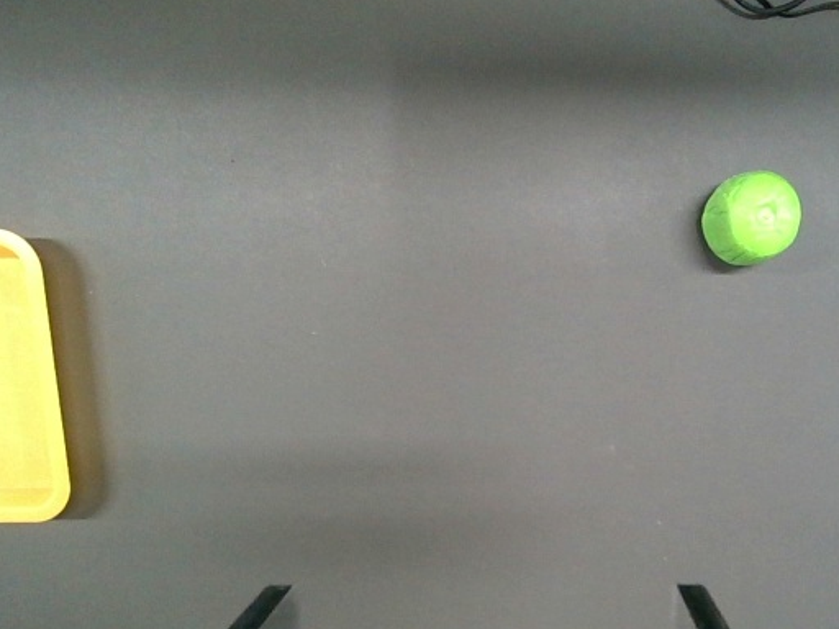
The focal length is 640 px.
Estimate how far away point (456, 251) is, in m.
0.560
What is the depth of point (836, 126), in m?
0.537
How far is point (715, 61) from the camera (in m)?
0.530
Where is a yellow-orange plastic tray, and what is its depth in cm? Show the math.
Position in the image: (28, 480)
Edges: (28, 244), (28, 521)
Size in pixels = 521 − 244 = 277 px
True size ≈ 25.4 cm
Depth = focal length × true size ÷ size in pixels = 640 × 25.4 ÷ 277 = 58.7 cm
